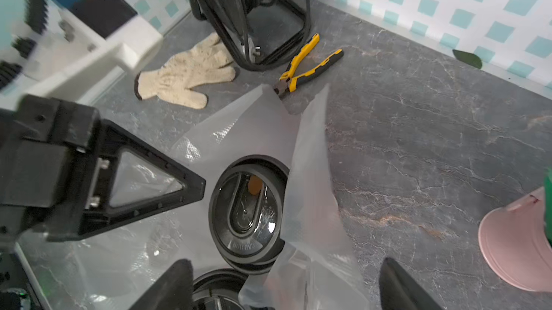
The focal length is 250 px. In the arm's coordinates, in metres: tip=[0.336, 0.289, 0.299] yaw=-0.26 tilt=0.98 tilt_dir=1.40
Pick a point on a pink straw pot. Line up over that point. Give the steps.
Pink straw pot: pixel (517, 251)
Going straight down, the gripper lands at: (314, 285)
Error right in the picture ≈ 0.217 m
Error up in the picture ≈ 0.031 m
Picture right, in the arm's axes = (cos(yaw), sin(yaw)) = (cos(-0.26), sin(-0.26)) = (0.966, -0.257)
Picture up, in the arm's axes = (-sin(yaw), cos(yaw)) = (0.257, 0.966)
Move = error right × picture right + error up × picture up = 0.217 × (0.966, -0.257) + 0.031 × (0.257, 0.966) = (0.218, -0.026) m
New position = tip + move = (0.336, 0.289) + (0.218, -0.026) = (0.554, 0.263) m
Length of the move = √(0.218² + (-0.026)²) = 0.220 m
Lined up before moving (within 0.02 m)? 0.220 ≥ 0.02, so no
